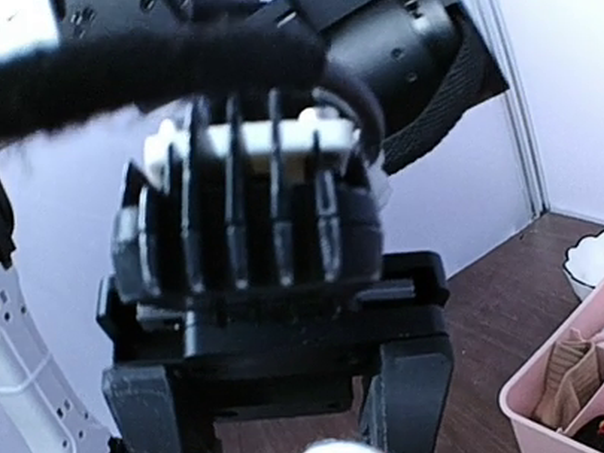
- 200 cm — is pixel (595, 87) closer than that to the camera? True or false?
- True
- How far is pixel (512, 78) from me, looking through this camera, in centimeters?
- 75.3 cm
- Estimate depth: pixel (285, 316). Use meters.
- 0.128 m
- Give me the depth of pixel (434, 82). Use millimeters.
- 156 mm
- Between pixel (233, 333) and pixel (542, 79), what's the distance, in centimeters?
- 75.0 cm
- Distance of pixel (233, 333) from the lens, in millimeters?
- 126 mm
